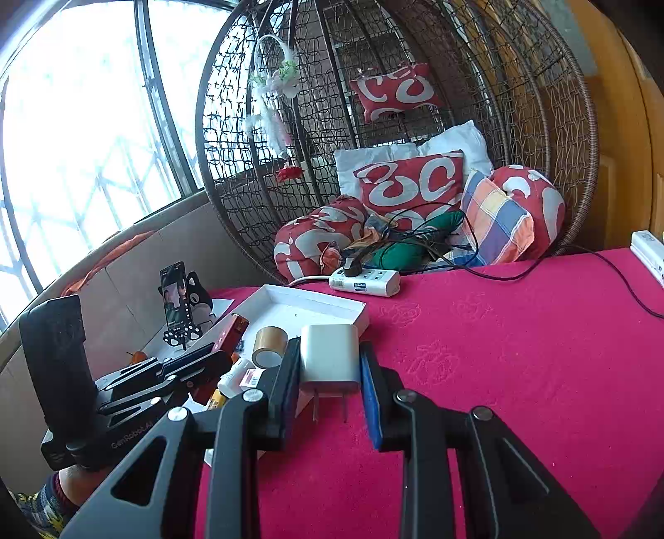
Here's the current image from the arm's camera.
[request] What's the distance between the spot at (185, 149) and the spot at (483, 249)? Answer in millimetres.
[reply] 1007 millimetres
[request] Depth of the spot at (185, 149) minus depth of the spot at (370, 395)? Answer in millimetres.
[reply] 679 millimetres
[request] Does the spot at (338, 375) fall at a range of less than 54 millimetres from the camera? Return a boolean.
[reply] false
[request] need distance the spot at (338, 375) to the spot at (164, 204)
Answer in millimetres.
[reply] 989 millimetres
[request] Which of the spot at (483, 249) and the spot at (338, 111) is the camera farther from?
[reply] the spot at (338, 111)
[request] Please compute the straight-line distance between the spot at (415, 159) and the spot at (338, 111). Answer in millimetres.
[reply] 378 millimetres
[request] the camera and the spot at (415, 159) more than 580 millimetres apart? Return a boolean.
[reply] true
